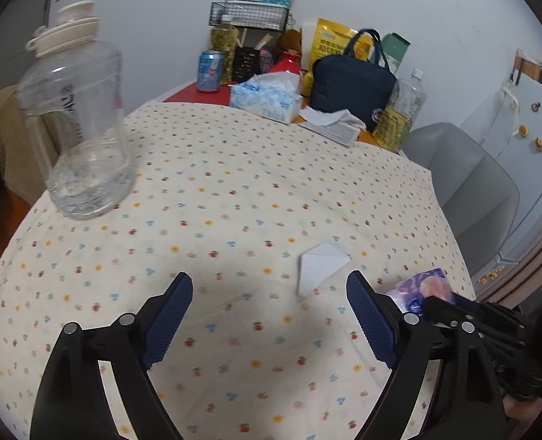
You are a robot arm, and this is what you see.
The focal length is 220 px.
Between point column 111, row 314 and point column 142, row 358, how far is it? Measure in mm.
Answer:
126
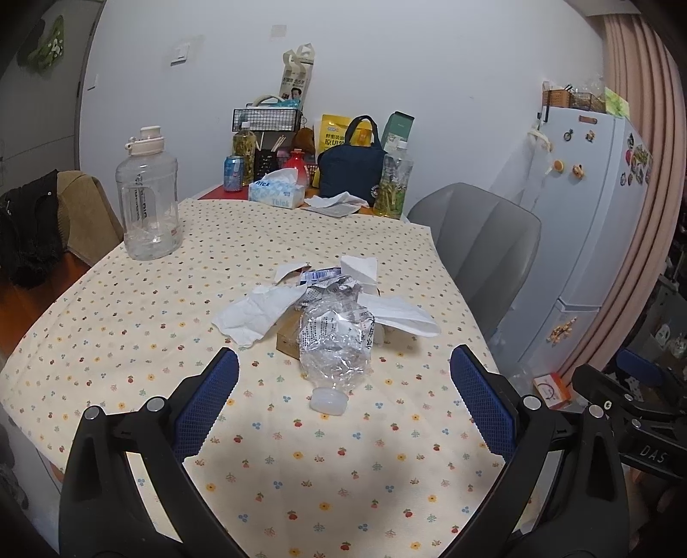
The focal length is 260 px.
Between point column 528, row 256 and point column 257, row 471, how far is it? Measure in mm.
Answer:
715
